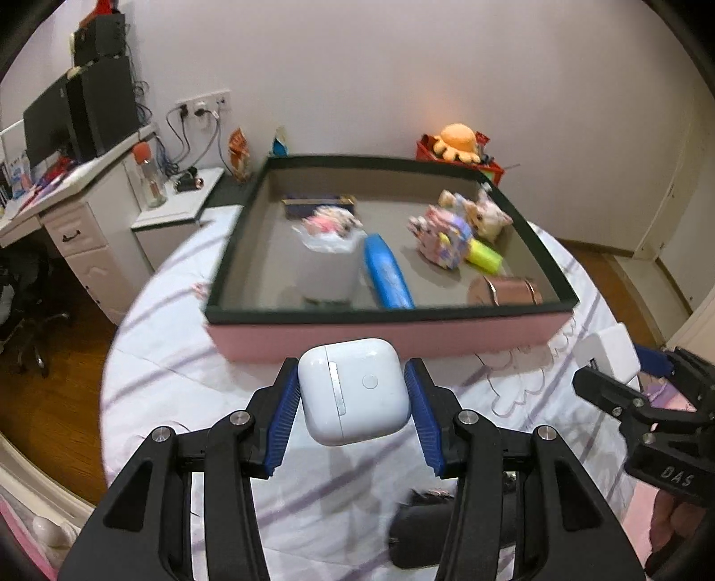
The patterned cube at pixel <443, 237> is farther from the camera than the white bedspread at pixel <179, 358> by 2.1 inches.
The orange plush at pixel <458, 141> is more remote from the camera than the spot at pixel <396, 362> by 29.6 inches.
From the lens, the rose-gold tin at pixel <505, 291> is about 7.3 inches away.
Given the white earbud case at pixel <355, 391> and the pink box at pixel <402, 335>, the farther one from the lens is the pink box.
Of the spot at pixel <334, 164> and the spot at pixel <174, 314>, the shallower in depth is the spot at pixel <174, 314>.
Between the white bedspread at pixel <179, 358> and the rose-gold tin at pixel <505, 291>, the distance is 10.1 inches.
